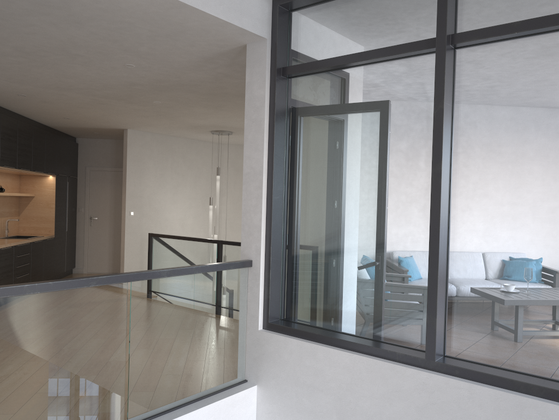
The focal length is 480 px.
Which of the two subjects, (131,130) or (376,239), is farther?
(131,130)

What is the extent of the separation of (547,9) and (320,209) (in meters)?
1.75

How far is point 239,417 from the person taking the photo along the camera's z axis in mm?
3386

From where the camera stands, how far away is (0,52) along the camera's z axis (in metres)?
4.02

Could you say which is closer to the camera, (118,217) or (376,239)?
(376,239)

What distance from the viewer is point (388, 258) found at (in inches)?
120

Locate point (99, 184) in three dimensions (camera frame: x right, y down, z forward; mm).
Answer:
(-3606, -509, 9706)

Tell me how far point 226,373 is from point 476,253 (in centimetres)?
187

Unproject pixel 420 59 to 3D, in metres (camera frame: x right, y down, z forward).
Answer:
(0.85, -0.91, 2.93)

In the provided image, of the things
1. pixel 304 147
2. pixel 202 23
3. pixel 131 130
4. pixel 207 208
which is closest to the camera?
pixel 202 23

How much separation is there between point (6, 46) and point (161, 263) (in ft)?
13.3

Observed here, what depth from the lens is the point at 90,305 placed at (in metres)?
2.59

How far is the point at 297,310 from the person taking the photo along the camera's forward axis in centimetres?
350

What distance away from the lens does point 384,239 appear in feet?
10.1

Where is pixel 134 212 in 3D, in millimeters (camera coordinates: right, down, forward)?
(-2507, 42, 8342)

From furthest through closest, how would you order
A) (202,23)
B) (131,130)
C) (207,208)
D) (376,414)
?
(207,208), (131,130), (202,23), (376,414)

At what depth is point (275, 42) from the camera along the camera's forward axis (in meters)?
3.49

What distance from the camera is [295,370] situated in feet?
10.8

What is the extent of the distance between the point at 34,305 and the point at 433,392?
215cm

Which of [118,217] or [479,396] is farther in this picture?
[118,217]

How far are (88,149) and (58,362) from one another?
7.95 meters

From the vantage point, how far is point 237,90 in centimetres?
512

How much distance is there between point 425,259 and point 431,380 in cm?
69
